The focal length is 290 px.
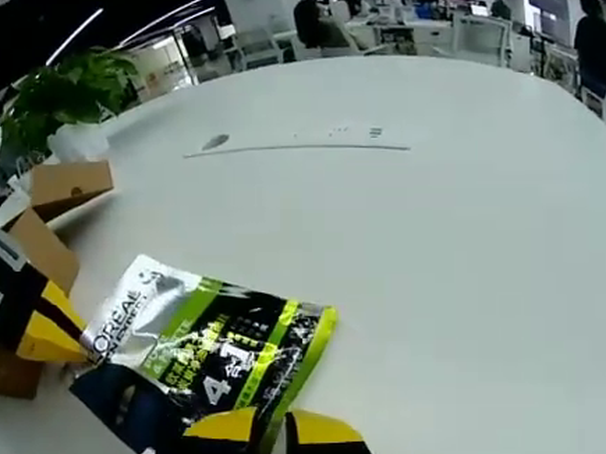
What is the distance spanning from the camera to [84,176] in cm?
27.4

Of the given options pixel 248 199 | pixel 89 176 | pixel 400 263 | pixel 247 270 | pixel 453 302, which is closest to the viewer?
pixel 453 302

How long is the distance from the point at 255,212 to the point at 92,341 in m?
0.160

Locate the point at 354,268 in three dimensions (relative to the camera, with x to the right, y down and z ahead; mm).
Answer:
(31, 24, 174)

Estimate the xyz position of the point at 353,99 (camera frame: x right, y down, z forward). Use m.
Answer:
(0.079, -0.197, 0.420)

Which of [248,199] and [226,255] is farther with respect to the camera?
[248,199]

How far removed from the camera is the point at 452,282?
153mm

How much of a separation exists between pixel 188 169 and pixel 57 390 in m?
0.285

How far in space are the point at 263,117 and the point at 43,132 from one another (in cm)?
46.6

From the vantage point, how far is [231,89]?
68.2 centimetres

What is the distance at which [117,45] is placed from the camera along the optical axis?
14.194 feet

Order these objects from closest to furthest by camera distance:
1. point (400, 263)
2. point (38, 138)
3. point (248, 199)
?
point (400, 263) → point (248, 199) → point (38, 138)

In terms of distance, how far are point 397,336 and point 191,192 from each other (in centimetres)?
24.5

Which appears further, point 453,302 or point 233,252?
point 233,252

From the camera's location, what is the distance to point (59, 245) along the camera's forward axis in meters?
0.215

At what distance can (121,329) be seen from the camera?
160 mm

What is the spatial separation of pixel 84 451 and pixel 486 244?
0.289 meters

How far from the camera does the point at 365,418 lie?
0.107 m

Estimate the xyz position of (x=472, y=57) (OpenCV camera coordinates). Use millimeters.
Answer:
(1316, -1350, 1719)

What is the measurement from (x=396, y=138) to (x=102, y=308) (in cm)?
31.5

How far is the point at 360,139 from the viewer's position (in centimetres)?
30.5

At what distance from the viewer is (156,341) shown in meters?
0.150
